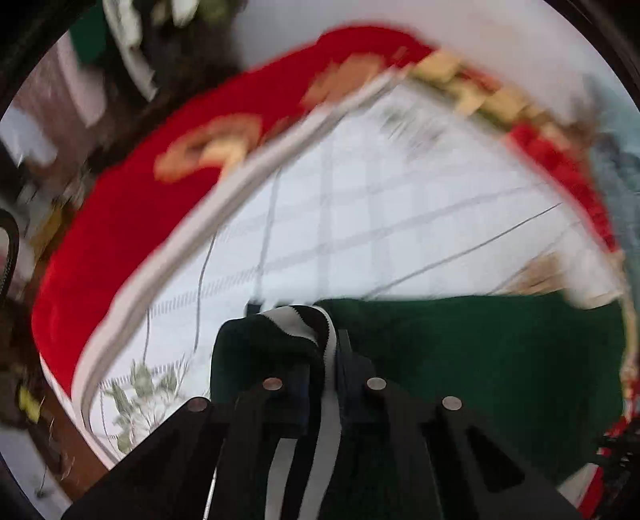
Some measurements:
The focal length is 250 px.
What is the depth value of the spot at pixel [218, 295]?
237 mm
Given the spot at pixel [179, 368] and the spot at pixel [295, 129], return the one closer to the camera.
the spot at pixel [179, 368]
From where this photo was taken, how far away is the spot at pixel [163, 415]?
176 mm
the depth at the spot at pixel [183, 370]?
197 mm
What's the spatial distance between the spot at pixel [183, 370] and the spot at pixel [295, 129]?
367 mm
how far apart the spot at pixel [375, 183] and the spot at pixel [179, 368]
330 mm
What depth does the camera see the spot at pixel [375, 183] at?
319 mm
How much distance lies between the spot at pixel [163, 415] and the spot at pixel [242, 91], point to point?
545 mm
